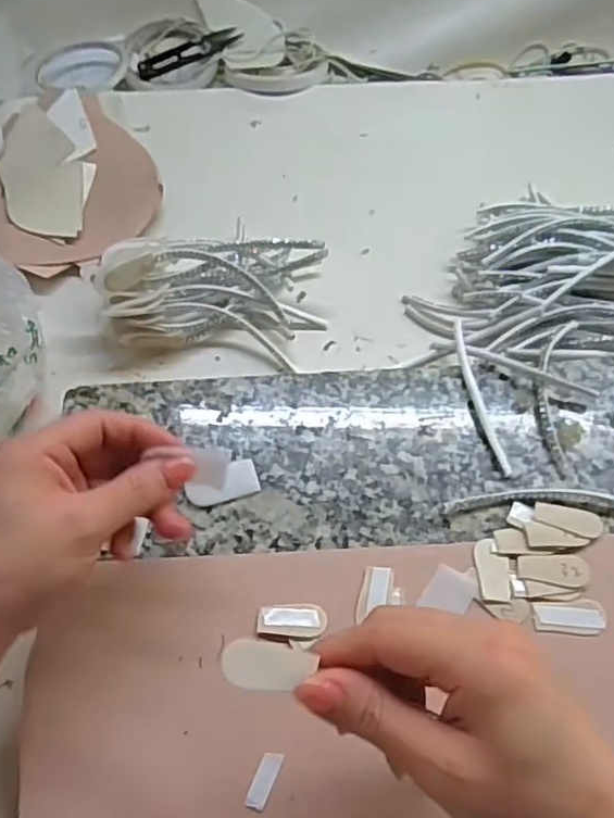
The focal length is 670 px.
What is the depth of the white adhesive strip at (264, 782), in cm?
33.4
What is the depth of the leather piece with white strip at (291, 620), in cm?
36.5
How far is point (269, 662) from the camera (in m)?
0.259
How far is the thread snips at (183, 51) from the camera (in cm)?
61.3
